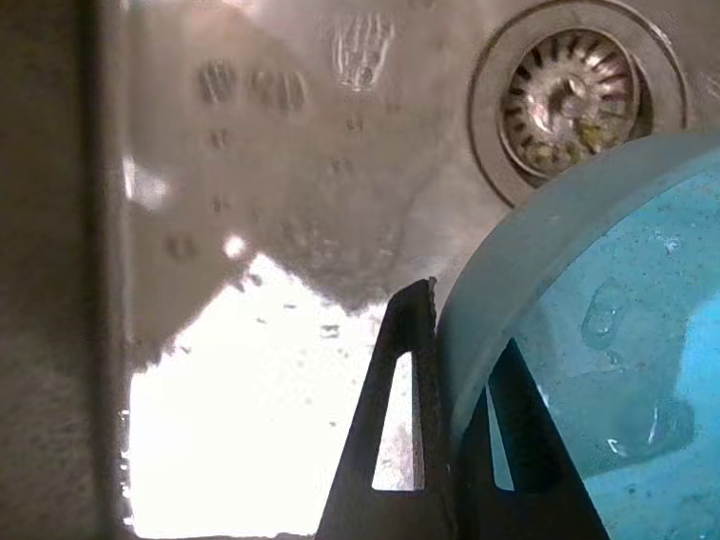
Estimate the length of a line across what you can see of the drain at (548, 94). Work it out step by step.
Physical size ≈ 11.6 cm
Endpoints: (469, 130), (665, 41)
Size in pixels = √((665 − 469)² + (130 − 41)²) = 215 px
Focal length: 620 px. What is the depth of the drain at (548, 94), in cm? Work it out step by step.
Depth = focal length × physical size / size in pixels = 620 × 11.6 / 215 = 33.5 cm
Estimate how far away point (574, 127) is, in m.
0.32
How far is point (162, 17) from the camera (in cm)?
29.1
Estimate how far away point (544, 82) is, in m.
0.32
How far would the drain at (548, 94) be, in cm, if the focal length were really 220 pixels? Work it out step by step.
Depth = focal length × physical size / size in pixels = 220 × 11.6 / 215 = 11.9 cm
